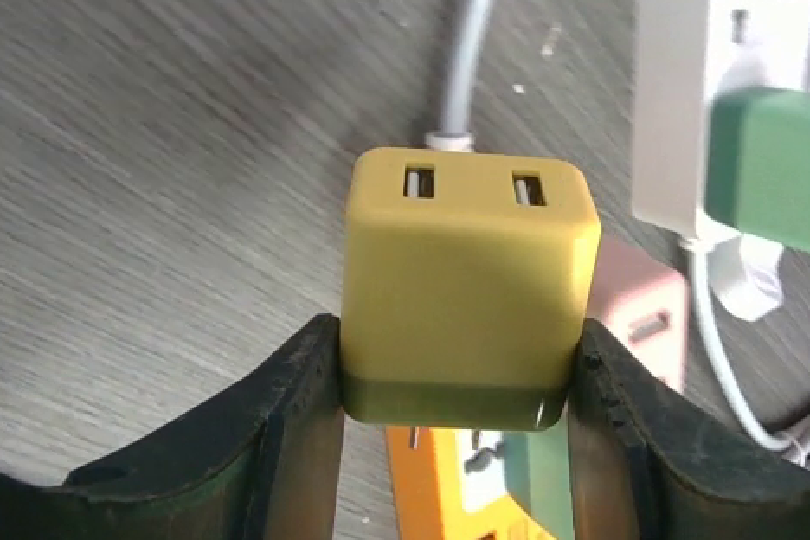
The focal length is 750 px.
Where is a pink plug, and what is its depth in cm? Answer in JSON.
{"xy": [637, 291], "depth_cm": 16.4}
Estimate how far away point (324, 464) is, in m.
0.12
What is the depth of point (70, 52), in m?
0.16
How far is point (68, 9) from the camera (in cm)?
15.3
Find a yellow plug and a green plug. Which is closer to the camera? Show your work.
Yellow plug: at (469, 225), depth: about 11.2 cm
Green plug: at (800, 153), depth: about 20.3 cm
Depths: 11.2 < 20.3
Closer: yellow plug
